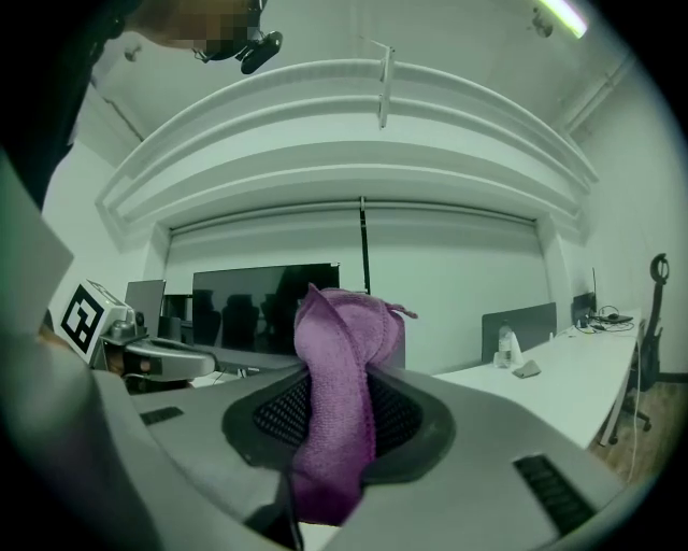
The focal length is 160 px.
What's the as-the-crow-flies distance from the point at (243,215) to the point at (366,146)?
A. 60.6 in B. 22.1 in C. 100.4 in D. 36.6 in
D. 36.6 in
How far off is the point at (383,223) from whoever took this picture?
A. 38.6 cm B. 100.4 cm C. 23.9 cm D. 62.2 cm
B. 100.4 cm
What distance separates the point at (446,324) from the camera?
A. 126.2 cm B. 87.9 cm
B. 87.9 cm
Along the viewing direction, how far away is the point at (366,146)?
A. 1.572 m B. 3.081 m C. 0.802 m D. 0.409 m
C. 0.802 m
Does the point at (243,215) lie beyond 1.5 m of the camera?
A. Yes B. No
B. No
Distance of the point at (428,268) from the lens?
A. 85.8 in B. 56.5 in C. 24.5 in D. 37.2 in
D. 37.2 in
